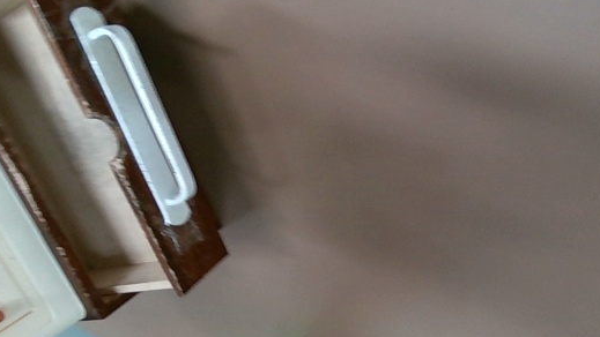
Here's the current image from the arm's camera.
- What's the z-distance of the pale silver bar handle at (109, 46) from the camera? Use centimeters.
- 39.3 cm
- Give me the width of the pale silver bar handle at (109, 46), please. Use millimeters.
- 41 mm
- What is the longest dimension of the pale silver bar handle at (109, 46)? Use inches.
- 8.2 in
